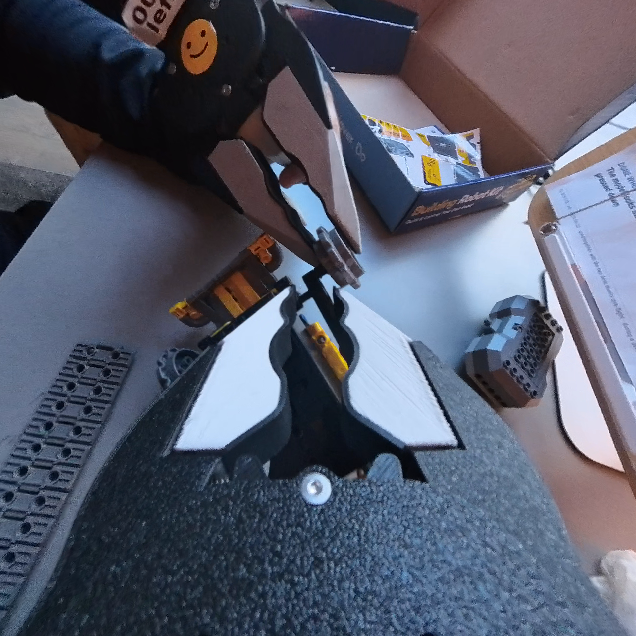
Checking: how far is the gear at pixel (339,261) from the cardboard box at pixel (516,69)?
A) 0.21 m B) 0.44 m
B
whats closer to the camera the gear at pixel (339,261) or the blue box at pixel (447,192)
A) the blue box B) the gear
B
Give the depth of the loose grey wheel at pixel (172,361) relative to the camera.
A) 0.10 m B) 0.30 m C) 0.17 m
C
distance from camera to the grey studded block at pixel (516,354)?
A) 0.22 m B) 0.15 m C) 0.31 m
A
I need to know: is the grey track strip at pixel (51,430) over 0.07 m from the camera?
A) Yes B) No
A
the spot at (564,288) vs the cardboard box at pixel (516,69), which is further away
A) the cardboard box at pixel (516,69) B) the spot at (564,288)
A
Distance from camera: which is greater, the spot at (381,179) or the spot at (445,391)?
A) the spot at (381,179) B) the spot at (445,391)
A
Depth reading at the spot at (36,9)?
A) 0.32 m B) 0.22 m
B
